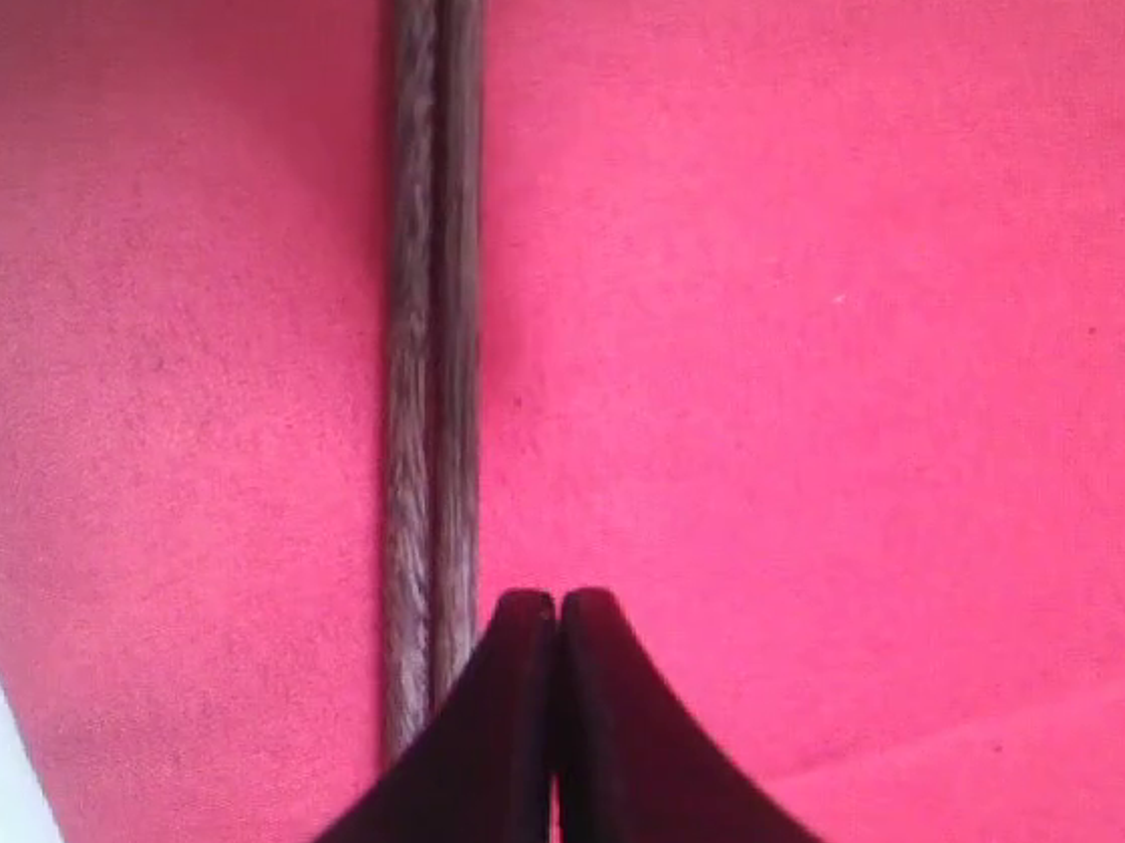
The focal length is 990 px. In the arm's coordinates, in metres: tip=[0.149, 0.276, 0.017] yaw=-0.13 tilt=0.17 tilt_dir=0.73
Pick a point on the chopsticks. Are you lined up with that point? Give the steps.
Chopsticks: at (431, 306)
Spot straight below the gripper: (516, 529)
Error right in the image ≈ -0.014 m
Error up in the image ≈ 0.036 m
Image right, in the arm's axes = (cos(yaw), sin(yaw)) = (cos(-0.13), sin(-0.13)) = (0.992, -0.130)
Image up, in the arm's axes = (-sin(yaw), cos(yaw)) = (0.130, 0.992)
Move = error right * image right + error up * image up = -0.014 * (0.992, -0.130) + 0.036 * (0.130, 0.992) = (-0.009, 0.038) m
Goal = tip + move = (0.149, 0.276) + (-0.009, 0.038) = (0.140, 0.314) m
Distance to move = sqrt((-0.009)^2 + 0.038^2) = 0.039 m
Lined up (within 0.02 m)? 0.039 >= 0.02, so no
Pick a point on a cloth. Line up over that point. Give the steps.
Cloth: at (818, 306)
Spot straight below the gripper: (516, 529)
Error right in the image ≈ 0.048 m
Error up in the image ≈ 0.035 m
Image right, in the arm's axes = (cos(yaw), sin(yaw)) = (cos(-0.13), sin(-0.13)) = (0.992, -0.130)
Image up, in the arm's axes = (-sin(yaw), cos(yaw)) = (0.130, 0.992)
Move = error right * image right + error up * image up = 0.048 * (0.992, -0.130) + 0.035 * (0.130, 0.992) = (0.052, 0.028) m
Goal = tip + move = (0.149, 0.276) + (0.052, 0.028) = (0.201, 0.304) m
Distance to move = sqrt(0.052^2 + 0.028^2) = 0.059 m
Lined up before the move (within 0.02 m)? 0.059 >= 0.02, so no
